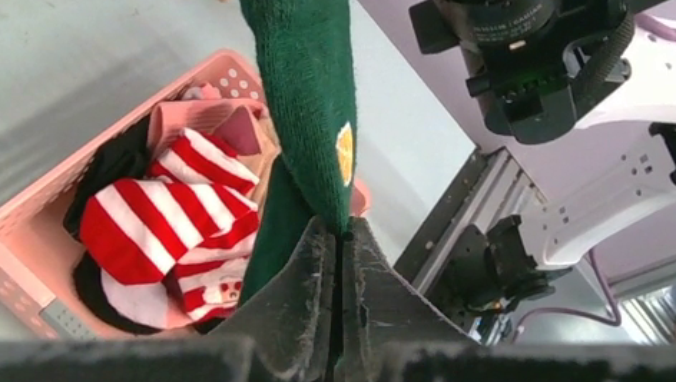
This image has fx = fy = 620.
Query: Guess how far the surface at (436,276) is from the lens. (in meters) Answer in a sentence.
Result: Looking through the camera, the surface at (436,276) is about 0.752 m away.
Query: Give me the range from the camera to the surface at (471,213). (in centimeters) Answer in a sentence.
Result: The surface at (471,213) lies at roughly 85.8 cm from the camera.
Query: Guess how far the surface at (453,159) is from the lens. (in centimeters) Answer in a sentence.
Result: The camera is separated from the surface at (453,159) by 90.1 cm.
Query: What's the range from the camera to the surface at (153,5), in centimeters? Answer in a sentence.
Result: The estimated depth of the surface at (153,5) from the camera is 65.9 cm.
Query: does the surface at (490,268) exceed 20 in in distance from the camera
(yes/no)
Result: Yes.
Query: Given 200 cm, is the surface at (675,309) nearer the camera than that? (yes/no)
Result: Yes.
